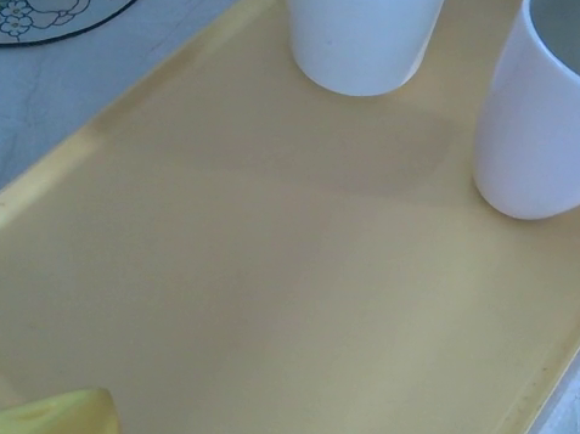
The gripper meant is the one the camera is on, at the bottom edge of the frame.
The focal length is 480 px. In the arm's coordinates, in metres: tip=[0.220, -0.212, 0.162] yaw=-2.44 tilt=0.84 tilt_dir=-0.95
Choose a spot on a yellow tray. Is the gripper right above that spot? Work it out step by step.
Yellow tray: pixel (265, 255)
Spot straight below the gripper: (329, 422)
Error right in the image ≈ -0.034 m
Error up in the image ≈ 0.081 m
Image right, in the arm's axes = (cos(yaw), sin(yaw)) = (cos(-2.44), sin(-2.44)) = (-0.764, -0.645)
Image up, in the arm's axes = (-sin(yaw), cos(yaw)) = (0.645, -0.764)
Move = error right * image right + error up * image up = -0.034 * (-0.764, -0.645) + 0.081 * (0.645, -0.764) = (0.078, -0.040) m
Target = tip + move = (0.220, -0.212) + (0.078, -0.040) = (0.298, -0.252) m
Distance to move = sqrt(0.078^2 + (-0.040)^2) = 0.088 m
Lined up (within 0.02 m)? 0.088 >= 0.02, so no
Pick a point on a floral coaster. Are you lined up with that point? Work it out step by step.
Floral coaster: pixel (13, 10)
Spot straight below the gripper: (329, 422)
Error right in the image ≈ -0.193 m
Error up in the image ≈ 0.232 m
Image right, in the arm's axes = (cos(yaw), sin(yaw)) = (cos(-2.44), sin(-2.44)) = (-0.764, -0.645)
Image up, in the arm's axes = (-sin(yaw), cos(yaw)) = (0.645, -0.764)
Move = error right * image right + error up * image up = -0.193 * (-0.764, -0.645) + 0.232 * (0.645, -0.764) = (0.297, -0.053) m
Target = tip + move = (0.220, -0.212) + (0.297, -0.053) = (0.517, -0.265) m
Distance to move = sqrt(0.297^2 + (-0.053)^2) = 0.302 m
Lined up (within 0.02 m)? 0.302 >= 0.02, so no
